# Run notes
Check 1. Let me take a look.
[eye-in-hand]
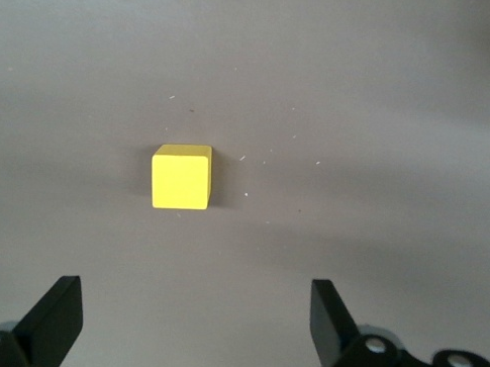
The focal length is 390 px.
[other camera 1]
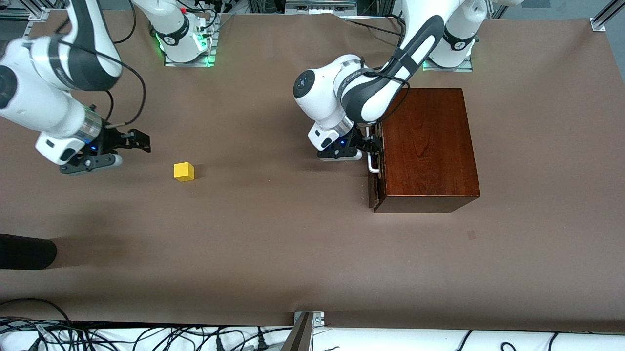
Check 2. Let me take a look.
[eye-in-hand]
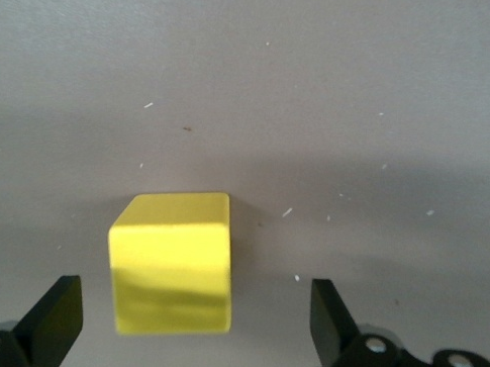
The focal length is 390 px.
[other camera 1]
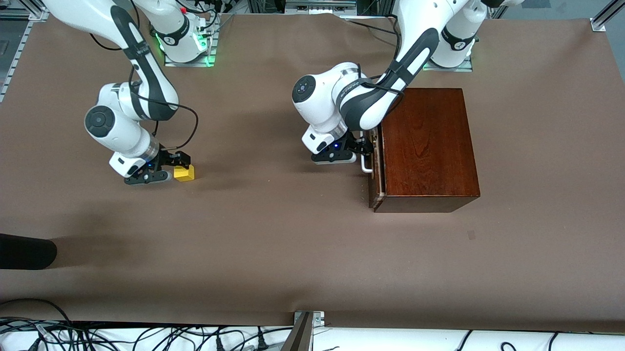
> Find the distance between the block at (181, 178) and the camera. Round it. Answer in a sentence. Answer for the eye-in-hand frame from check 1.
The camera sees the block at (181, 178) at a depth of 35 centimeters.
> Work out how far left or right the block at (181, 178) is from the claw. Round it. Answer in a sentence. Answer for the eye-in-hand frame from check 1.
Measured left/right from the fingertips, the block at (181, 178) sits 3 centimeters to the left.
